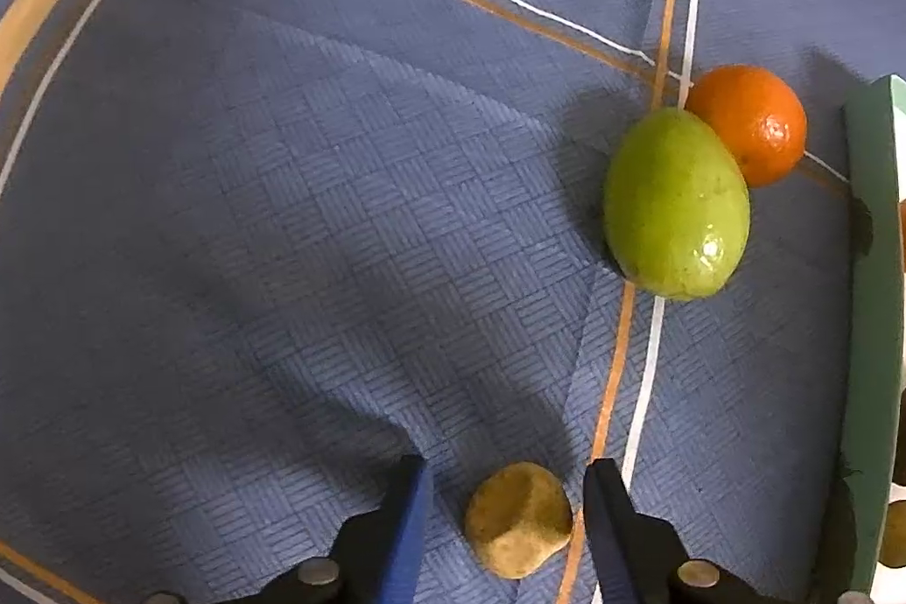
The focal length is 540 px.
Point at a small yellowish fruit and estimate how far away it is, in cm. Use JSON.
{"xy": [518, 532], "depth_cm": 10.7}
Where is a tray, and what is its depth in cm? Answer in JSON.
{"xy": [868, 274], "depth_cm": 15.3}
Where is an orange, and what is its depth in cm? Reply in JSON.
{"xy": [750, 122], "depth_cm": 12.6}
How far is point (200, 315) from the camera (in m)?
0.112
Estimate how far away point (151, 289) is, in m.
0.110
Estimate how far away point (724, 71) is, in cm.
13.0
